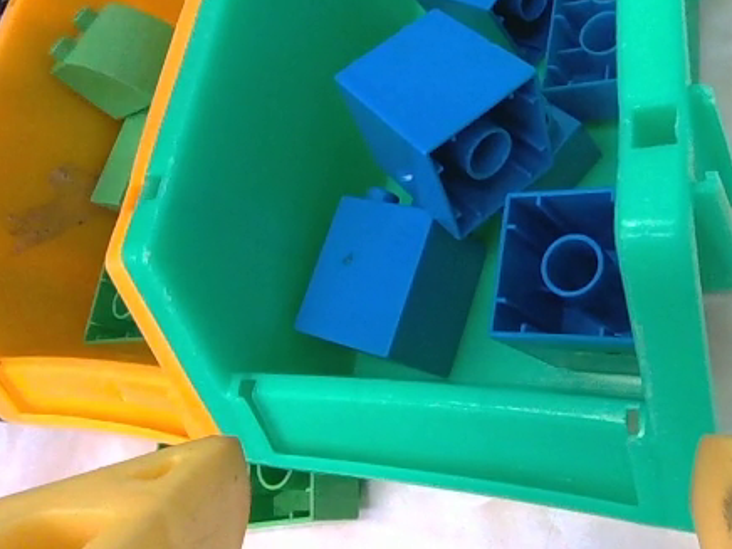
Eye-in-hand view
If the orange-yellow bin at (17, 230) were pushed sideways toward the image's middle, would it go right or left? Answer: right
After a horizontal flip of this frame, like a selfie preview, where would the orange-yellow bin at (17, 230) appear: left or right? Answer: right
